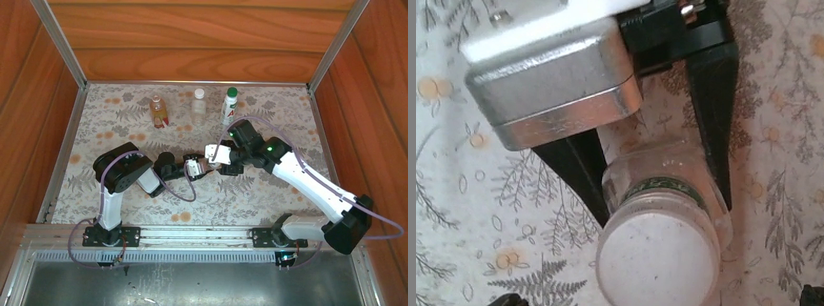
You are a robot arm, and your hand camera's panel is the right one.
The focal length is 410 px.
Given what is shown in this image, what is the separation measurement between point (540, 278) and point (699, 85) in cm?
17.2

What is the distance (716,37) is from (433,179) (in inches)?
7.54

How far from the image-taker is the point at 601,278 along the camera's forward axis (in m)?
0.125

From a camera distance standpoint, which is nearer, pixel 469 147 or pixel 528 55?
pixel 528 55

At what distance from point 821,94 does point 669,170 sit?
0.224 metres

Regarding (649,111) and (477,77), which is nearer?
(477,77)

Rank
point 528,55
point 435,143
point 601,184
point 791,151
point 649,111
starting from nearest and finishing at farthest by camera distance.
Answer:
point 528,55 → point 601,184 → point 435,143 → point 649,111 → point 791,151

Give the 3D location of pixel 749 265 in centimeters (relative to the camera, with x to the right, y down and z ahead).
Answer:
(9.9, 8.6, 30.2)

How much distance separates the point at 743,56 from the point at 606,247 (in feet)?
0.800

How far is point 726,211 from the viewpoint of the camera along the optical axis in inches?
7.46

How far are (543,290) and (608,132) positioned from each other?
11.3 cm

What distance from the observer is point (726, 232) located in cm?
19.4

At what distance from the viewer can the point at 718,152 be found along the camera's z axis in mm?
174

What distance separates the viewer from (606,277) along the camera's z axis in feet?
0.410

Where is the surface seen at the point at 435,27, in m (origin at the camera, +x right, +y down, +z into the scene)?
(-0.114, -0.077, 0.268)

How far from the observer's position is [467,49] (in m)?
0.108

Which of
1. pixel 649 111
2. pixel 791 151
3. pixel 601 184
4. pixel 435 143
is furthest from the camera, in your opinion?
pixel 791 151

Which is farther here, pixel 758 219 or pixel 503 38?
pixel 758 219

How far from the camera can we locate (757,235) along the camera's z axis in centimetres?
30.6

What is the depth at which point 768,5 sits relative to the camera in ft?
1.081

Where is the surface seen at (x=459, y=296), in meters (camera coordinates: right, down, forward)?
(-0.098, 0.088, 0.254)

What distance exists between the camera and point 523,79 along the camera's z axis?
0.338 feet

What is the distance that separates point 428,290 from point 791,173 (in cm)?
27.1
